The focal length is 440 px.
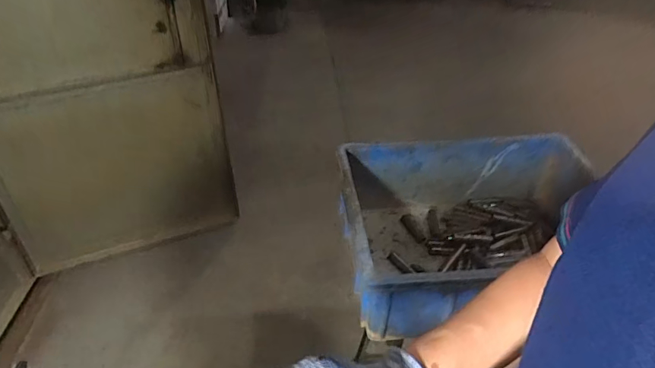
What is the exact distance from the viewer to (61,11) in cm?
127.5

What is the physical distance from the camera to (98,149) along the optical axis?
1.705m

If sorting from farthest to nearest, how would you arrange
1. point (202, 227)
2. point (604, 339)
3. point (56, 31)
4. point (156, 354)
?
point (202, 227)
point (156, 354)
point (56, 31)
point (604, 339)

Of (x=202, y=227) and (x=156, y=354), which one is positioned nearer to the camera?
(x=156, y=354)

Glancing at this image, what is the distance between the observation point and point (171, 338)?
1478 mm

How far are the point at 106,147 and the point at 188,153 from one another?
32.0 cm

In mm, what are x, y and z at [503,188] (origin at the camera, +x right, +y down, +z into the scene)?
(391, 11, 988)

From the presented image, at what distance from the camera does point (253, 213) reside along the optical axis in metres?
2.211

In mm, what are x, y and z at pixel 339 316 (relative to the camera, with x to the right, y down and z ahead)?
(44, 495, 1662)

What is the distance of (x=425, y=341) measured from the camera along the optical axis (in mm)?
376

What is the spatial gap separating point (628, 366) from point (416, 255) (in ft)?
2.291

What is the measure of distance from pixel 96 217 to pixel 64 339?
0.546 meters

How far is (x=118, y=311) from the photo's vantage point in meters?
1.602

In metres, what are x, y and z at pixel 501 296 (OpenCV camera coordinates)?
(0.153, 0.099, 0.389)

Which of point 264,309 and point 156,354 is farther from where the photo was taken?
point 264,309

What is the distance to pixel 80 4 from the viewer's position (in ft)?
4.183

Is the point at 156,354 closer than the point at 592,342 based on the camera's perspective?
No

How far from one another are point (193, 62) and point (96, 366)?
1071 mm

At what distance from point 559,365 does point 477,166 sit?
2.500ft

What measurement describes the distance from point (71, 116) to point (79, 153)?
0.177 metres

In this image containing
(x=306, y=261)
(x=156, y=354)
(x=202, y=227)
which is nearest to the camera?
(x=156, y=354)

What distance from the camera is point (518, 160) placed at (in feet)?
3.127

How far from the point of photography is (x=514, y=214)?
95.9cm
